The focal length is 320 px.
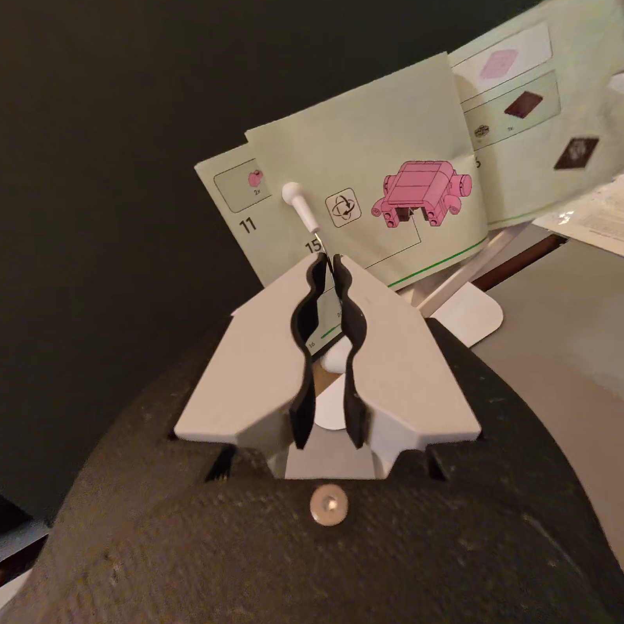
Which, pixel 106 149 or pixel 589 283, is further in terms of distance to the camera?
pixel 589 283

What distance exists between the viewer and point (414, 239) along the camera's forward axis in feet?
0.554

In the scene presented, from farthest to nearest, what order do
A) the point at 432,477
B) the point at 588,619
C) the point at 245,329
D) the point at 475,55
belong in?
1. the point at 475,55
2. the point at 245,329
3. the point at 432,477
4. the point at 588,619

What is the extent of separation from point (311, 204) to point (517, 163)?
0.426ft

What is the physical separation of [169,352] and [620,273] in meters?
0.430

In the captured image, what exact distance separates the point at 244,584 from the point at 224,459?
0.022 meters

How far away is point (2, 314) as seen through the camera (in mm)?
115

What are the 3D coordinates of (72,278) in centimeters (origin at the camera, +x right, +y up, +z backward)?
(-8.6, 1.3, -12.1)

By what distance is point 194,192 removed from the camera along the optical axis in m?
0.129

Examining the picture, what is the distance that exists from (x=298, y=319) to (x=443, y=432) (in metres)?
0.050

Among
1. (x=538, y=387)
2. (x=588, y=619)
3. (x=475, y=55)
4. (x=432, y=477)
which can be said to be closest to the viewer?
(x=588, y=619)

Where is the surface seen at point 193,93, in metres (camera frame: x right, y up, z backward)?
(-0.046, 0.086, -0.121)

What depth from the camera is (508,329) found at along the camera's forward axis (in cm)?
30.6

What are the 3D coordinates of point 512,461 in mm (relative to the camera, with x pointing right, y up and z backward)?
(38, -28, -60)

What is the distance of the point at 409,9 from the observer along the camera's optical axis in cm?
14.5

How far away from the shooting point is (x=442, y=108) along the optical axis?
15.7cm

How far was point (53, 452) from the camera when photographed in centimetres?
12.9

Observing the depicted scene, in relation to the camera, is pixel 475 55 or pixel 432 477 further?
pixel 475 55

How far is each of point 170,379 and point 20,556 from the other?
0.356 meters

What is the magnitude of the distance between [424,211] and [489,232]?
0.201 ft

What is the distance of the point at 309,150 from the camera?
0.141m

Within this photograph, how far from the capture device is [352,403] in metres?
0.078

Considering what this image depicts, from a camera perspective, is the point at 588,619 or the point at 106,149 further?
the point at 106,149
